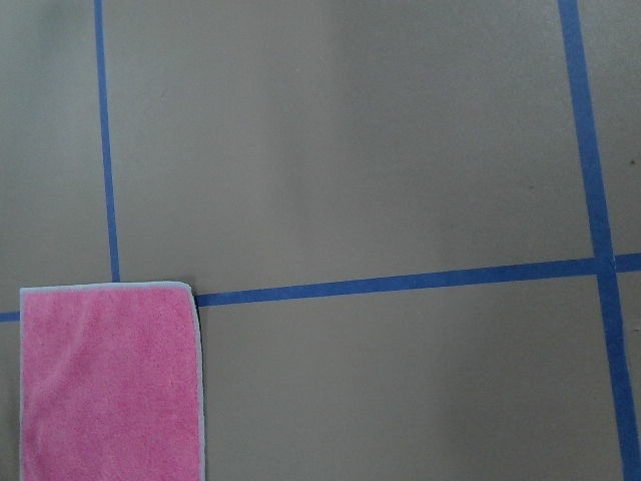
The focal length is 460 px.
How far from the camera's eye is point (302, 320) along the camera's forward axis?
0.35 meters

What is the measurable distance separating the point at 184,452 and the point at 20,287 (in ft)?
0.87

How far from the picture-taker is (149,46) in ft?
1.41

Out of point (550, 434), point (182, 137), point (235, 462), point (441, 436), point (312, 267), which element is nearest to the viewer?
point (550, 434)

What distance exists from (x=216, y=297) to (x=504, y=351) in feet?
0.74

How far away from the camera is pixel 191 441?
392 mm

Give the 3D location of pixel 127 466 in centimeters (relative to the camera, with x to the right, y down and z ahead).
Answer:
(-17.5, 20.7, 41.8)

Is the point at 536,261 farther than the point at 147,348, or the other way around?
the point at 147,348

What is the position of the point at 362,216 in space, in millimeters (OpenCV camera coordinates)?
(30, -16, 336)

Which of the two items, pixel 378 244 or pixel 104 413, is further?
pixel 104 413

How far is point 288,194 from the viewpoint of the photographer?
361 mm

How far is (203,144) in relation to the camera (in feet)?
1.30

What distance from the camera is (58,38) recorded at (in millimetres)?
483

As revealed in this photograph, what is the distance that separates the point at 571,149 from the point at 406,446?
0.724 ft

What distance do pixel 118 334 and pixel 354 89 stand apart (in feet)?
1.00

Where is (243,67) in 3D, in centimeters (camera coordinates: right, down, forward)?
(-6.4, -14.2, 38.3)

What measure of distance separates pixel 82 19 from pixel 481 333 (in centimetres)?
47.9

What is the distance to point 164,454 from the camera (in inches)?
15.84

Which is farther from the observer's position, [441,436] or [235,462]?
[235,462]

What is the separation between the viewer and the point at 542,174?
0.29 m

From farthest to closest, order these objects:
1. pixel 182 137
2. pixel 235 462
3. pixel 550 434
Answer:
1. pixel 182 137
2. pixel 235 462
3. pixel 550 434

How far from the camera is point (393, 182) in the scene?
1.070ft
